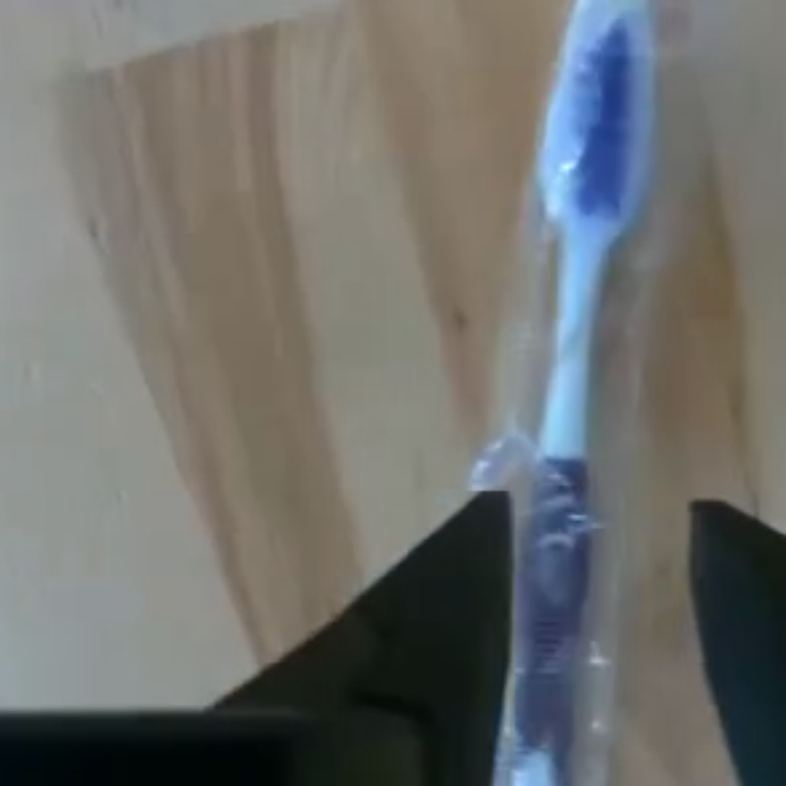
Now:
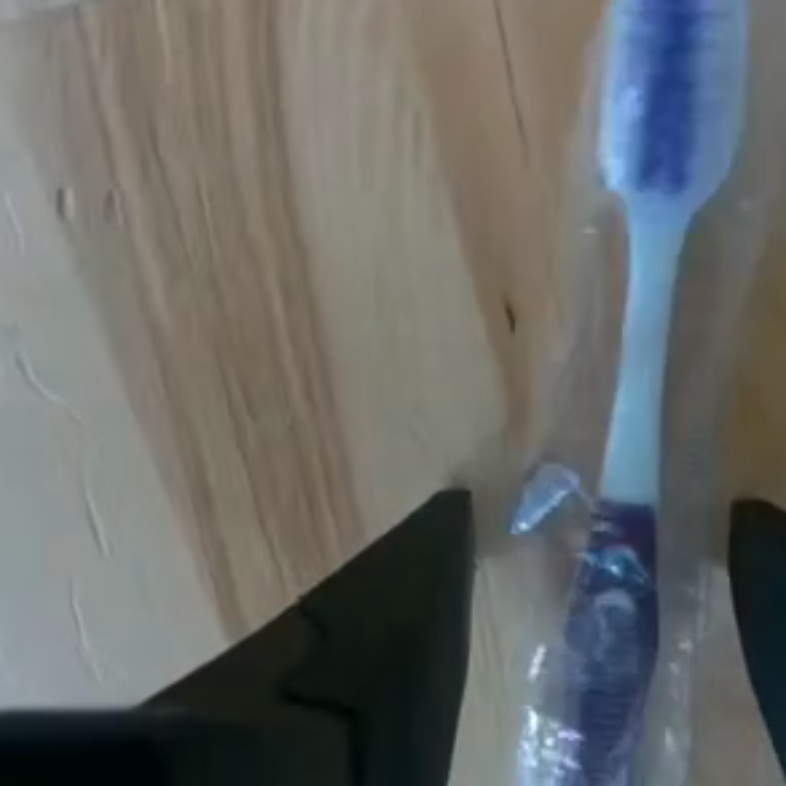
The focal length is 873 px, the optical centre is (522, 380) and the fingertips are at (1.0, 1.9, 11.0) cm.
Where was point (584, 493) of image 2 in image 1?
[534, 457]
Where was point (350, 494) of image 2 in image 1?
[330, 466]
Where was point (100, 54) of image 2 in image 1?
[128, 110]
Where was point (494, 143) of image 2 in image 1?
[456, 181]
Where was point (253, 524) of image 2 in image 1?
[250, 493]
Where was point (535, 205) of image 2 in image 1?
[480, 233]
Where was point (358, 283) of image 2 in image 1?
[336, 292]
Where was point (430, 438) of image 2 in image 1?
[395, 420]
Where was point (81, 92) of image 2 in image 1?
[112, 140]
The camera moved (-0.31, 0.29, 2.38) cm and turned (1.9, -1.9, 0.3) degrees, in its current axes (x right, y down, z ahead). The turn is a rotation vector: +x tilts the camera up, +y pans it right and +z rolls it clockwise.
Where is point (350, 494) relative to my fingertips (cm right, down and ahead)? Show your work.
In image 1: (330, 466)
Lens distortion: small, but the point shifts too little to triangulate reliably
Estimated depth: about 10.6 cm
Right of the camera = (x - centre x) * depth / focal length = (350 - 522) * 10.6 / 873 = -2.1 cm
Down from the camera = (y - centre y) * depth / focal length = (494 - 380) * 10.6 / 873 = 1.4 cm
From the fingertips = (right, down, depth) - fingertips = (-2.1, 1.4, 10.6) - (1.0, 1.9, 11.0) = (-3.1, -0.5, -0.4) cm
Between the fingers? maybe
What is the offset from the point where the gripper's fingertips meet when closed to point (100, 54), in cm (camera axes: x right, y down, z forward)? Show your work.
In image 1: (128, 110)
Lens distortion: small
Corrected for the turn = (128, 110) rotated by (-1.9, 1.9, -0.3) degrees = (165, 147)
Parallax in y = 147 - 54 = 93 px
Pixels from centre = 147 - 380 = -233 px
Depth = (focal length * move down - pixels from centre * move ahead) / parallax = (873 * 0.29 - (-233) * 2.38) / 93 = (253.17 - (-554.54)) / 93 = 807.71 / 93 = 8.7 cm
Right of the camera = (x - centre x) * depth / focal length = (100 - 522) * 8.7 / 873 = -4.2 cm
Down from the camera = (y - centre y) * depth / focal length = (54 - 380) * 8.7 / 873 = -3.2 cm
From the fingertips = (right, down, depth) - fingertips = (-4.2, -3.2, 8.7) - (1.0, 1.9, 11.0) = (-5.2, -5.1, -2.3) cm
Between the fingers? no
